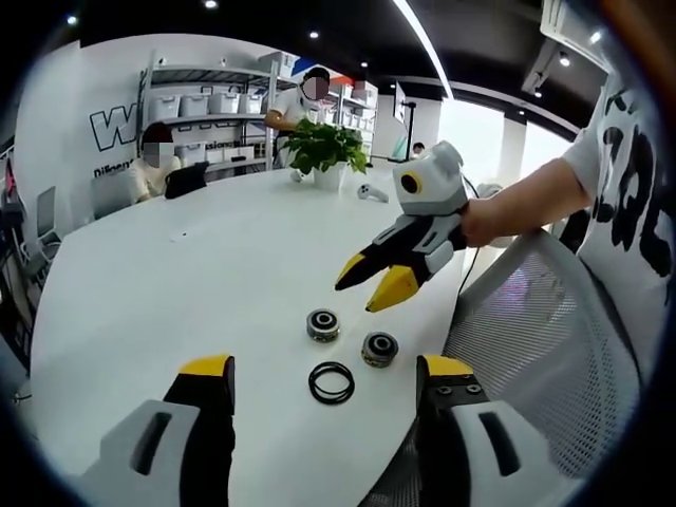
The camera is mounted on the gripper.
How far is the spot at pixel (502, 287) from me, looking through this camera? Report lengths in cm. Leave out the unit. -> 27.7
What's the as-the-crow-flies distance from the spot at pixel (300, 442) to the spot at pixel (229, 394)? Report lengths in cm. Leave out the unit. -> 13.0
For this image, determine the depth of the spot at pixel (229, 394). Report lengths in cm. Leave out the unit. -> 8.0
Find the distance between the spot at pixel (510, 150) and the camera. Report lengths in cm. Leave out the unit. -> 347.1
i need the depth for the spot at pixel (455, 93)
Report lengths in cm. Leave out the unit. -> 363.0
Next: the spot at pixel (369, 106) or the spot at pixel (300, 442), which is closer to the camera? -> spot at pixel (300, 442)
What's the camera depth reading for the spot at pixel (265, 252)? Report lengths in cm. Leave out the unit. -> 43.4
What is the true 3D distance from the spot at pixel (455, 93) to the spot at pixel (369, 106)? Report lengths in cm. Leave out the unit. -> 227.3
